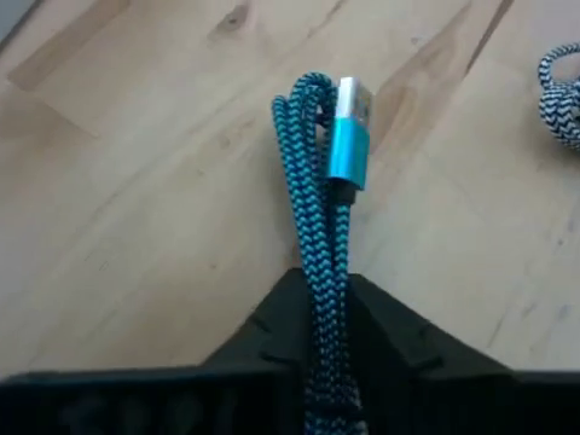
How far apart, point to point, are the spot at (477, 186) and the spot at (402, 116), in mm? It comes to 34 mm.
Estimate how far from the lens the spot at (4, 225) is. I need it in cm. The spot at (4, 225) sits about 11.5 cm away.
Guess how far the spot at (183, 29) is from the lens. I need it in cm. Approximately 14.4 cm.
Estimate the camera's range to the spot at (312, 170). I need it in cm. Around 10.4 cm.
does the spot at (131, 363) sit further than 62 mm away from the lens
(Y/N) Y.
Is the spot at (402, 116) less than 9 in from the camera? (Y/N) Y.
